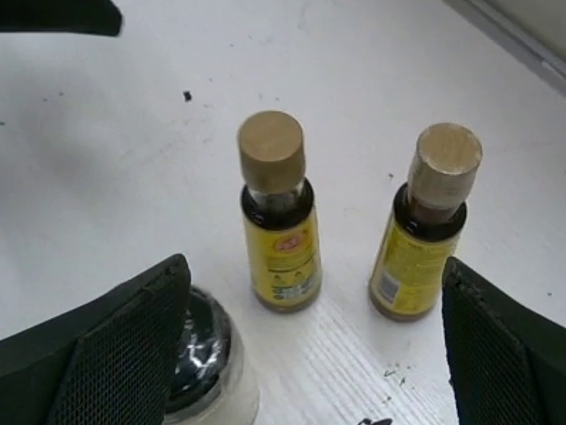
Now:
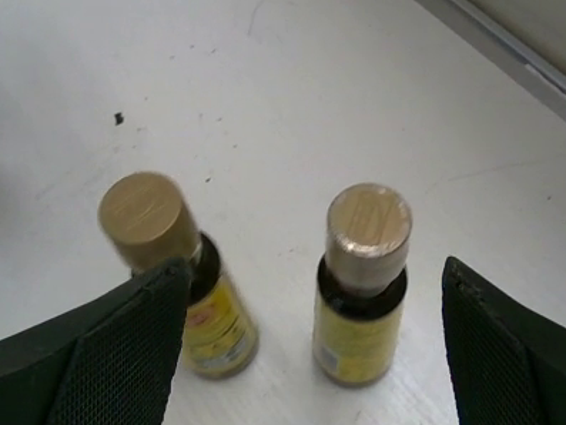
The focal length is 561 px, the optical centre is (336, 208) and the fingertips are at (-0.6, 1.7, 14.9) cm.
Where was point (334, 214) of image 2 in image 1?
[422, 143]
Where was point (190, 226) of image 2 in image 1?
[302, 157]
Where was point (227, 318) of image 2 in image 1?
[309, 250]
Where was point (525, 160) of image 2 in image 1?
[545, 140]
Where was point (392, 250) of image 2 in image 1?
[468, 171]
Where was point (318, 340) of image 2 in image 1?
[379, 273]
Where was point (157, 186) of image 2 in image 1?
[283, 120]
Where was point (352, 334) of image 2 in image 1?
[419, 256]
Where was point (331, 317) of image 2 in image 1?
[402, 241]
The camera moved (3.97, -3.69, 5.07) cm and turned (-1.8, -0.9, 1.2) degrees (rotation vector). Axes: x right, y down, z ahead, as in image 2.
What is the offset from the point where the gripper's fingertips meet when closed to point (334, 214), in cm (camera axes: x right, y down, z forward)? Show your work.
Same point in image 1: (422, 143)
Lens distortion: small
With the camera's turn undone = (422, 143) rotated by (1.8, 0.9, -1.2) degrees = (430, 123)
Shift in x = 430 - 334 = 96 px
Pixels from centre = 430 - 336 = 94 px
Depth = (focal length · move right - pixels from centre · move ahead) / shift = (561 · 3.97 - 94 · 5.07) / 96 = (2227.17 - 476.58) / 96 = 1750.59 / 96 = 18.2 cm
Right of the camera = (x - centre x) · depth / focal length = (334 - 336) · 18.2 / 561 = -0.1 cm
Down from the camera = (y - centre y) · depth / focal length = (214 - 208) · 18.2 / 561 = 0.2 cm
From the fingertips = (right, down, depth) - fingertips = (-0.1, 0.2, 18.2) - (-0.6, 1.7, 14.9) = (0.5, -1.5, 3.3) cm
If I closed now, would that point be between the fingertips? no
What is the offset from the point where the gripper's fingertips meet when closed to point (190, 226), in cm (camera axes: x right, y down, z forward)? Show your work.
Same point in image 1: (302, 157)
Lens distortion: small
With the camera's turn undone = (302, 157) rotated by (1.8, 0.9, -1.2) degrees = (309, 140)
Shift in x = 309 - 190 = 119 px
Pixels from centre = 309 - 336 = -27 px
Depth = (focal length · move right - pixels from centre · move ahead) / shift = (561 · 3.97 - (-27) · 5.07) / 119 = (2227.17 - (-136.89)) / 119 = 2364.06 / 119 = 19.9 cm
Right of the camera = (x - centre x) · depth / focal length = (190 - 336) · 19.9 / 561 = -5.2 cm
Down from the camera = (y - centre y) · depth / focal length = (226 - 208) · 19.9 / 561 = 0.6 cm
From the fingertips = (right, down, depth) - fingertips = (-5.2, 0.6, 19.9) - (-0.6, 1.7, 14.9) = (-4.6, -1.1, 5.0) cm
If I closed now, would that point be between the fingertips? no
